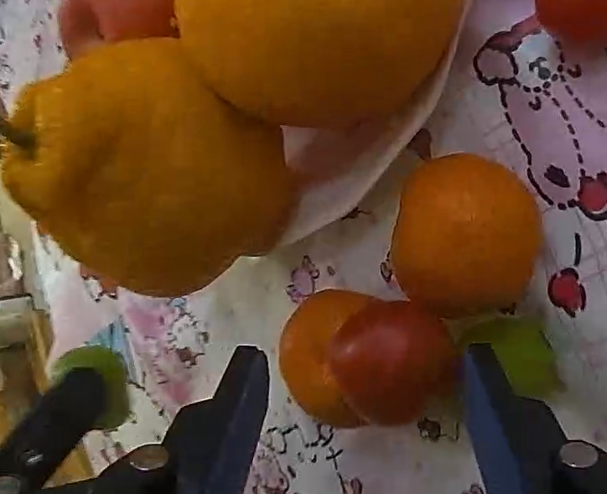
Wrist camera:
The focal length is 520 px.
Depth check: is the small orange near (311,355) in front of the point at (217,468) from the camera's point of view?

No.

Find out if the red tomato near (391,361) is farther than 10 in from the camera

No.

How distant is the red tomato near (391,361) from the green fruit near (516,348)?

About 35 mm, straight-line.

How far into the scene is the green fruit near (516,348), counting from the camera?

127 mm from the camera.

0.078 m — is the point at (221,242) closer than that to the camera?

No.

